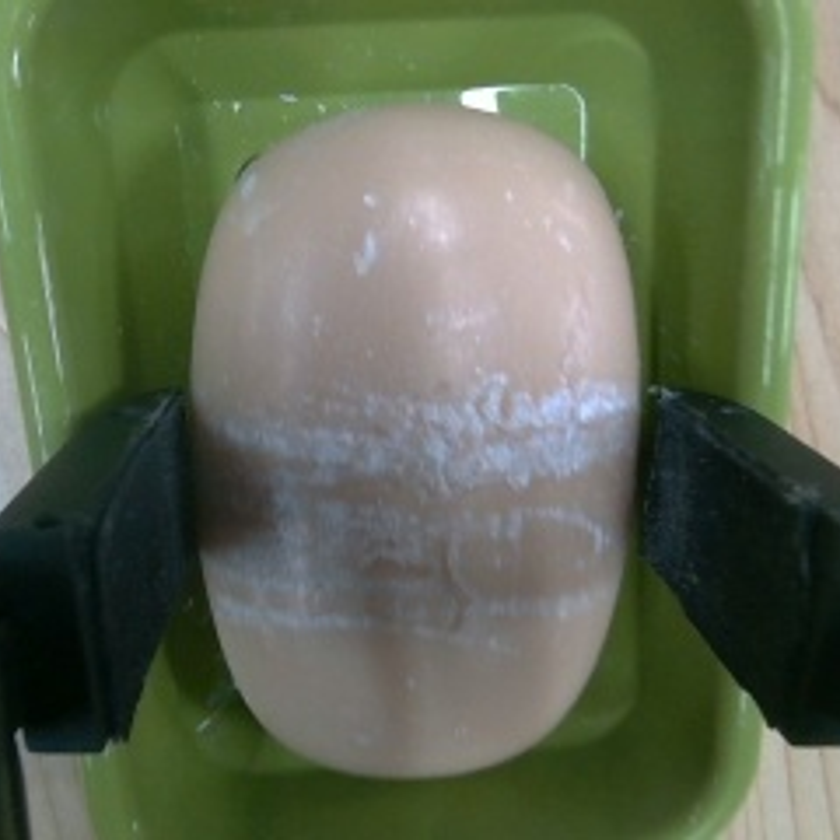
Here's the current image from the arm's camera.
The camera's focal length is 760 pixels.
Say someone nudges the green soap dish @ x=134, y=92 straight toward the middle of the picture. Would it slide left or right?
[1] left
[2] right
[2]
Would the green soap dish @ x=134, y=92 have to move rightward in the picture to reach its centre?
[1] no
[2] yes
[2]
